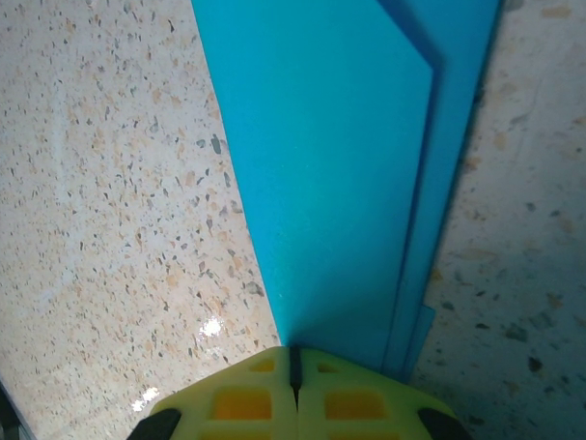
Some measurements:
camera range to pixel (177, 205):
11.3 cm.
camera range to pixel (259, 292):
9.8 cm.
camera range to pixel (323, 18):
6.8 cm.
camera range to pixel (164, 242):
12.0 cm.
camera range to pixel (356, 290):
7.6 cm.
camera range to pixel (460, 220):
6.5 cm.
